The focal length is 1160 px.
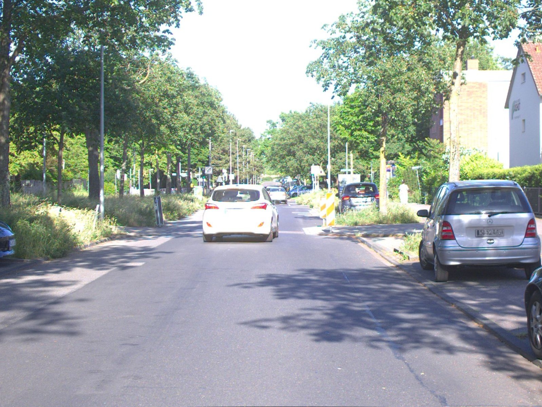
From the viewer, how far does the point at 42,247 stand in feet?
77.9

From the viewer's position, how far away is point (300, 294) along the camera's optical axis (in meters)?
16.0

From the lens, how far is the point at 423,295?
655 inches

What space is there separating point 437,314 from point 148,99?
111 feet

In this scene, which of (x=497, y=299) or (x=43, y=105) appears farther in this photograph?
(x=43, y=105)

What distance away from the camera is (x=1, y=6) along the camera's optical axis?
107 ft

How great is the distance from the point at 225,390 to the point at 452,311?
6.22 meters

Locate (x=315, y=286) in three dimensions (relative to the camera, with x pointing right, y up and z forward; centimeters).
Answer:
(65, -121, 1706)

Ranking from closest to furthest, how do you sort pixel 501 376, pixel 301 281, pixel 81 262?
pixel 501 376
pixel 301 281
pixel 81 262

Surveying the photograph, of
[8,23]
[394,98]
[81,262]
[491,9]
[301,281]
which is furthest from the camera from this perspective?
[394,98]

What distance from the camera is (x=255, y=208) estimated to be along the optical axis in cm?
2883

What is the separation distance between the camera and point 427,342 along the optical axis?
11540mm

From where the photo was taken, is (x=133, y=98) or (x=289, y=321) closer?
(x=289, y=321)

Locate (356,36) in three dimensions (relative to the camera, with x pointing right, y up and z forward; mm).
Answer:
(3068, 5984, 41836)

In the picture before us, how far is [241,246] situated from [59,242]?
4.47m

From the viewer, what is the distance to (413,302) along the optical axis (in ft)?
51.0

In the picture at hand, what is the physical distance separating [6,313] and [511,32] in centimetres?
1502

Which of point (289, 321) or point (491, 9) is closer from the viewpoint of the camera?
point (289, 321)

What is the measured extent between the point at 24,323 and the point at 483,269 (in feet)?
32.3

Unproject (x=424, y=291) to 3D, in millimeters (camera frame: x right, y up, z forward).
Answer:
(2283, -1293, 17256)

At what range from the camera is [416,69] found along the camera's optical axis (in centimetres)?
3981

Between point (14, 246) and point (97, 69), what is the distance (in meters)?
20.4

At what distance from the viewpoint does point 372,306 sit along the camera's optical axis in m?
14.9
